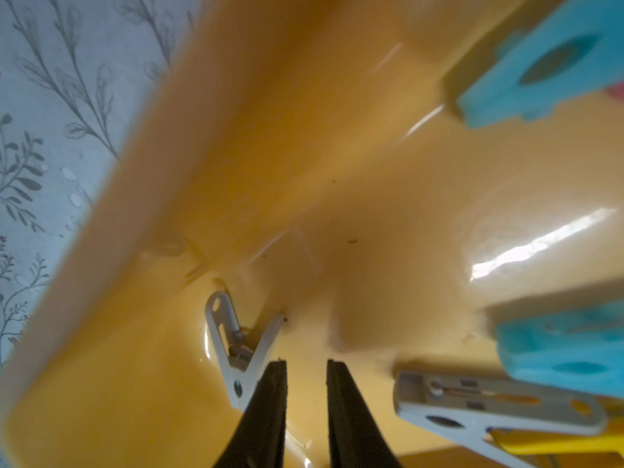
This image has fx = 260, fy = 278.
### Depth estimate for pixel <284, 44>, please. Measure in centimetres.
roughly 7 centimetres

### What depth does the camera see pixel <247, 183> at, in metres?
roughly 0.09 metres

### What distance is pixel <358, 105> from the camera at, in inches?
roughly 3 inches

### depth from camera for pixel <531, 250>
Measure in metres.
roughly 0.07 metres

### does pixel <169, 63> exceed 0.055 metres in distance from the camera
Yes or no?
yes

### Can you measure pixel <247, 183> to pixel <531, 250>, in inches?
roughly 4 inches

